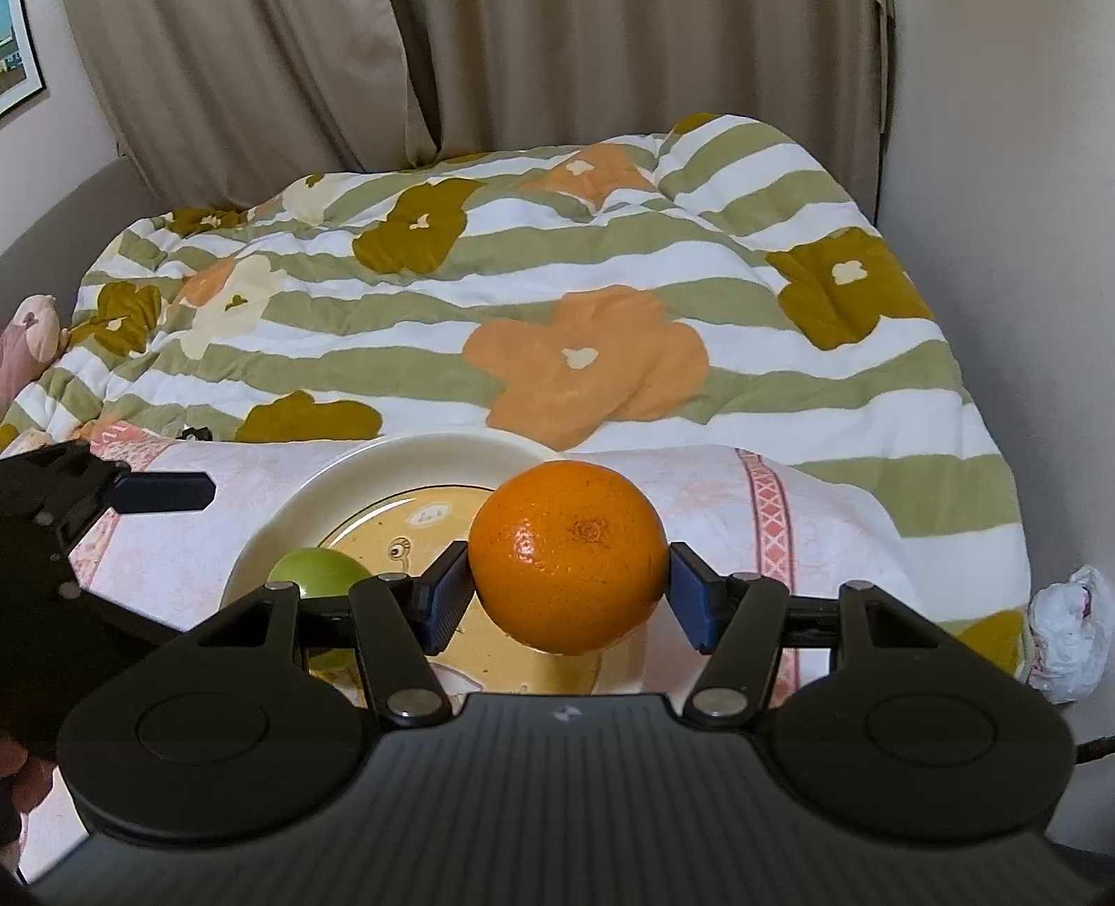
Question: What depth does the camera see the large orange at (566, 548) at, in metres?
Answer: Close to 0.12m.

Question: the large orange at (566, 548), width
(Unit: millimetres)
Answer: I'd estimate 50mm.

